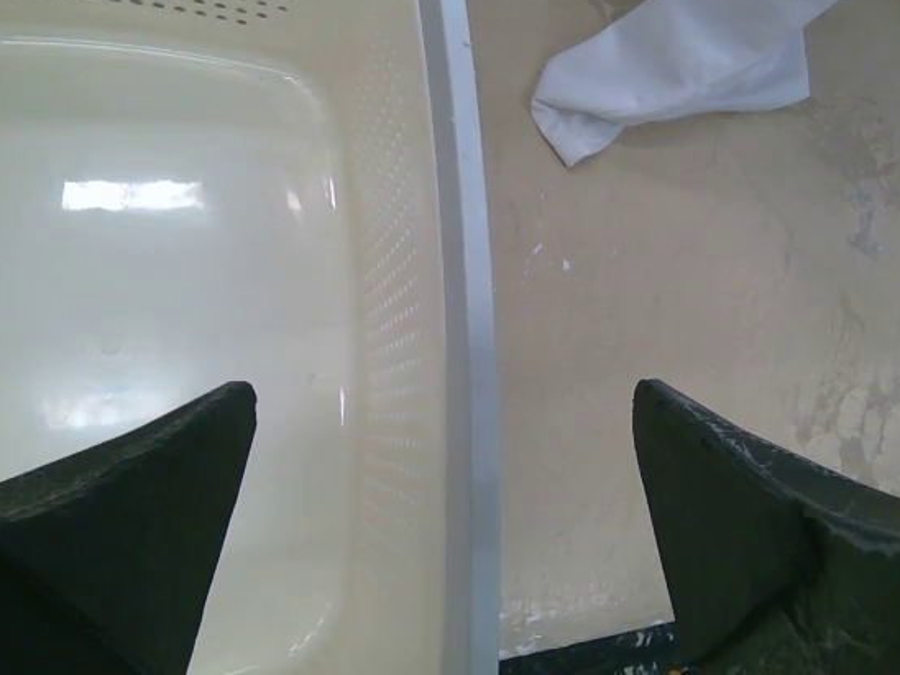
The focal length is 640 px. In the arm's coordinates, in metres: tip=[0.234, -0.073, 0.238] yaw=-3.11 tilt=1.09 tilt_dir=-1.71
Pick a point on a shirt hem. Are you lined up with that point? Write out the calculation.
Shirt hem: pixel (718, 35)
Going straight down, the gripper lands at: (337, 419)
Error right in the picture ≈ 0.194 m
Error up in the picture ≈ 0.214 m
Picture right, in the arm's axes = (cos(yaw), sin(yaw)) = (cos(-3.11), sin(-3.11)) = (-1.000, -0.032)
Picture up, in the arm's axes = (-sin(yaw), cos(yaw)) = (0.032, -1.000)
Move = error right × picture right + error up × picture up = 0.194 × (-1.000, -0.032) + 0.214 × (0.032, -1.000) = (-0.187, -0.220) m
New position = tip + move = (0.234, -0.073) + (-0.187, -0.220) = (0.047, -0.293) m
Distance to move = √((-0.187)² + (-0.220)²) = 0.289 m
Lined up (within 0.02 m)? 0.289 ≥ 0.02, so no
